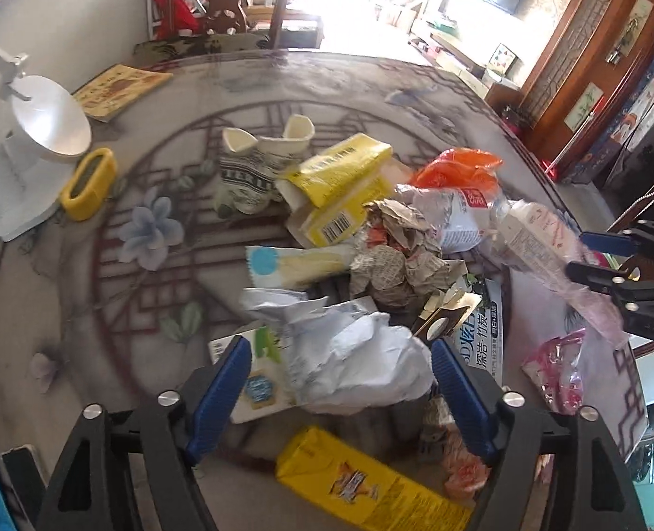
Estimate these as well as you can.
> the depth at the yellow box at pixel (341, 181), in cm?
It's 22.2 cm away.
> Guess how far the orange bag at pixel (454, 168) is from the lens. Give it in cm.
It's roughly 23.7 cm from the lens.
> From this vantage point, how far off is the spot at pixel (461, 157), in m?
The depth is 0.243 m.
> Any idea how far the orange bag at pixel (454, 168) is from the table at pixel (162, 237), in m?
~0.273 m
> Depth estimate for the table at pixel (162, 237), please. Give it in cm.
Maybe 23.2 cm.
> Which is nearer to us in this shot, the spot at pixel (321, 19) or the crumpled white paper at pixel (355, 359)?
Going with the crumpled white paper at pixel (355, 359).
